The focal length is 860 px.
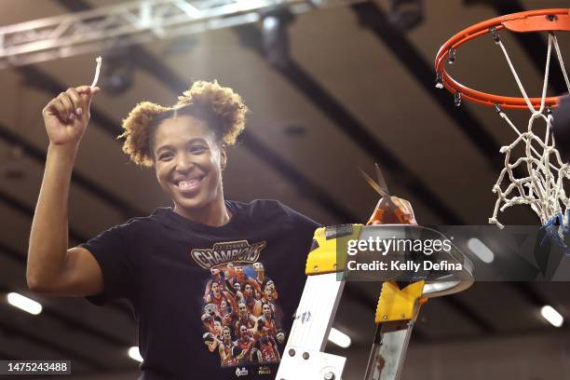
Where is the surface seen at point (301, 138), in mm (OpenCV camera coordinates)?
(128, -407, 6766)

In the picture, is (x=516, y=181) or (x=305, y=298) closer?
(x=305, y=298)

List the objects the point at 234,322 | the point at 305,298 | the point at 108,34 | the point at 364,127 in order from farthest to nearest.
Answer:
the point at 364,127 > the point at 108,34 > the point at 234,322 > the point at 305,298

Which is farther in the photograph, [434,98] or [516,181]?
[434,98]

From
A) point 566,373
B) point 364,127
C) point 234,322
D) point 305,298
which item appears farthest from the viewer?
point 566,373

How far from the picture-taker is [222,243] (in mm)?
2422

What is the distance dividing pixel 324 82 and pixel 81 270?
13.5ft

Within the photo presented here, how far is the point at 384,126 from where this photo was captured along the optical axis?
6.60 m

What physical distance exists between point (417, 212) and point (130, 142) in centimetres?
596

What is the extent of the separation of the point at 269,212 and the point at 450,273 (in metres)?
0.75

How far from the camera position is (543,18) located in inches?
96.4

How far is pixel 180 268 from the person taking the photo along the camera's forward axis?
2355 mm

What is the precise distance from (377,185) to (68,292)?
2.70 feet

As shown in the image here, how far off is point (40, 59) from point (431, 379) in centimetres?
670

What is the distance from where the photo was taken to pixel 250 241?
243cm

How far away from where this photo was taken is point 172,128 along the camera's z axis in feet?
8.43

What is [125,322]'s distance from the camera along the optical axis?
10.3 meters

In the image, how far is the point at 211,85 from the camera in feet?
8.75

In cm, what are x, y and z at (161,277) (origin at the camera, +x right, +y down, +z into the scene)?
(-34, 24, 234)

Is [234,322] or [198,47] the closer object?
[234,322]

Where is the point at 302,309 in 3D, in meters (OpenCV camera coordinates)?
(0.04, 0.25, 1.77)

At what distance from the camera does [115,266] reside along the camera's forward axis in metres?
2.26

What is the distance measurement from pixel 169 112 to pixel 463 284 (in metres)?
1.08
